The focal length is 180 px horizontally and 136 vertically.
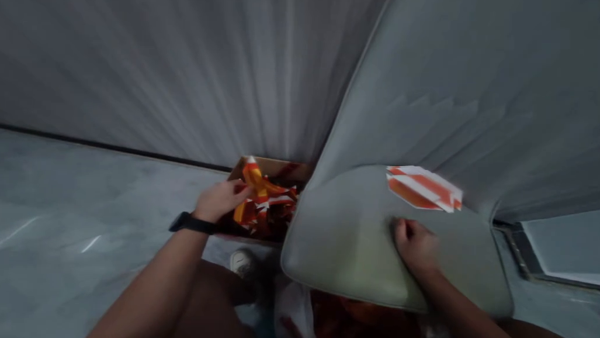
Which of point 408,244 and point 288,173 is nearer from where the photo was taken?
point 408,244

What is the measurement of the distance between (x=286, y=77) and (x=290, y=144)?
27.9 centimetres

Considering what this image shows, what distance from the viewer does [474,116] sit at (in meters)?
0.377

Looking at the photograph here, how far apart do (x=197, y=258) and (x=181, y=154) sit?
89.2 centimetres

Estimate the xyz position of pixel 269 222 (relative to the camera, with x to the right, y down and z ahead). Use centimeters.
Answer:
(-11.7, 27.0, 66.9)

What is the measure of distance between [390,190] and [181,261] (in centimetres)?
47.8

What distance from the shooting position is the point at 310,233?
37.6cm

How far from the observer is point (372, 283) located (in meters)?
0.319

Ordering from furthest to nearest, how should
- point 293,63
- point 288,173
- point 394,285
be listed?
point 288,173
point 293,63
point 394,285

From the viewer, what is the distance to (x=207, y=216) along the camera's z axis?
0.306 m

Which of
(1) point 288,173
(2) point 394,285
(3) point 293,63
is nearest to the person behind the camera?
(2) point 394,285

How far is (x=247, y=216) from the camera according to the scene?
638 millimetres

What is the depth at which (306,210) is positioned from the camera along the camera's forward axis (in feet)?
1.373

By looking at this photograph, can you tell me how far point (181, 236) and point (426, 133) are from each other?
1.793ft

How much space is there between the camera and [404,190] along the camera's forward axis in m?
0.467

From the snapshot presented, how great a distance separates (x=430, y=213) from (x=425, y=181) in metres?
0.107

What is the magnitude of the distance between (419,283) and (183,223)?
447 mm

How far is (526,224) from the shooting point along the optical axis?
87.6 centimetres

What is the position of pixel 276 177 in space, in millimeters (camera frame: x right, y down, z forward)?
(-107, 52, 827)

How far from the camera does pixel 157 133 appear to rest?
0.842m

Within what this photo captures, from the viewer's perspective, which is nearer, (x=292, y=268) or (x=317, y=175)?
(x=292, y=268)

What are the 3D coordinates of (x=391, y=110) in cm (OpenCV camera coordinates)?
(17.5, -14.6, 37.3)
